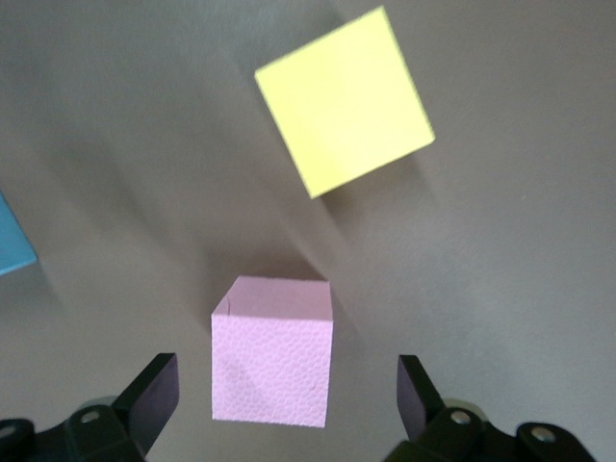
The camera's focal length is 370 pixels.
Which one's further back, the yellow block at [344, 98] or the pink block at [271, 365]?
The pink block

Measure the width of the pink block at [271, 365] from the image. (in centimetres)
5.9 centimetres

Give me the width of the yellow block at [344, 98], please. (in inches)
2.4 inches

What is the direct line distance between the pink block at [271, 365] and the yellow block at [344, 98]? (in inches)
5.2 inches

